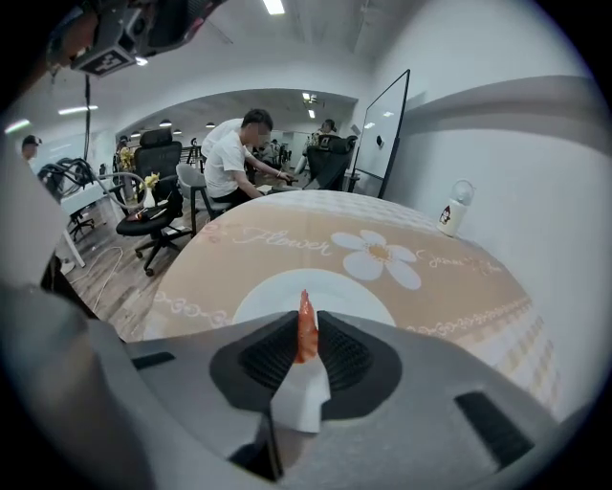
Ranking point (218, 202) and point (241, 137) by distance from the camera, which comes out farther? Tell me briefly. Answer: Point (218, 202), by depth.
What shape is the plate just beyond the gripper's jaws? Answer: Round
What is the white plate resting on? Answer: The tablecloth-covered table
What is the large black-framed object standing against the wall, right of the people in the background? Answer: A whiteboard
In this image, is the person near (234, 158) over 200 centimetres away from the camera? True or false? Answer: false
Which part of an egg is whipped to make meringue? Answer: The egg white
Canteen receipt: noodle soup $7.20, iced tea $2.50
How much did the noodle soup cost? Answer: $7.20
